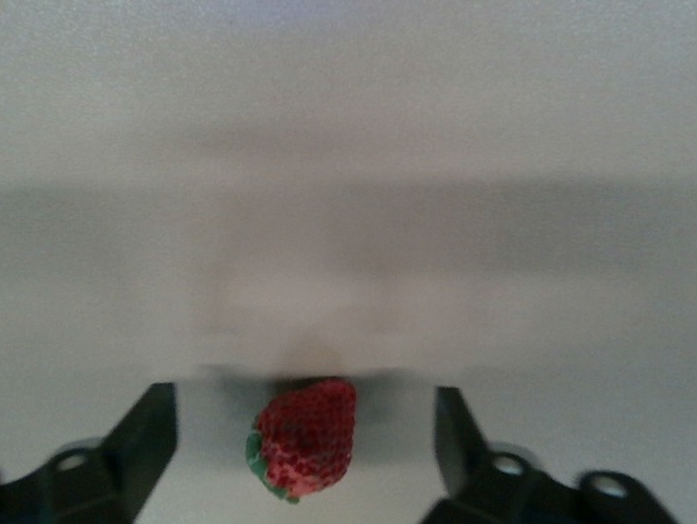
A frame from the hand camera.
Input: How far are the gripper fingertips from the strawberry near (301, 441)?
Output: Roughly 16 millimetres.
